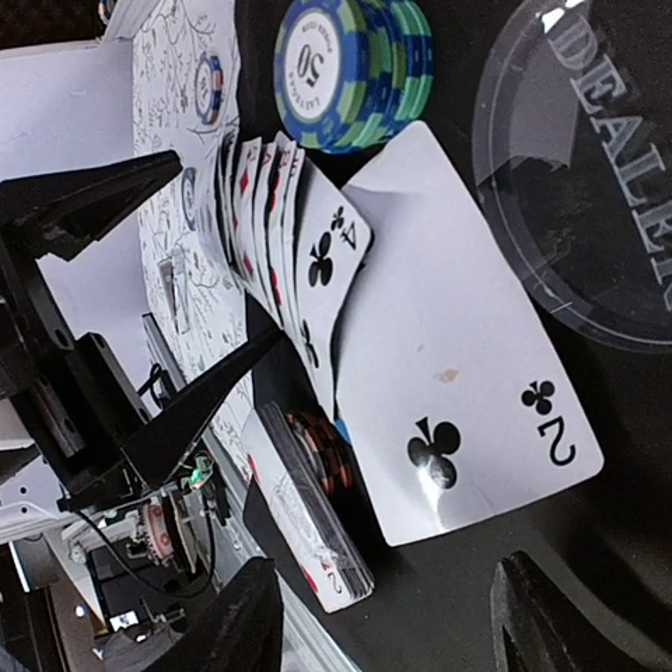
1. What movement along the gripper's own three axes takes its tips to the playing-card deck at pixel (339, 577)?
16 millimetres to the left, 57 millimetres down and 41 millimetres forward in the gripper frame.
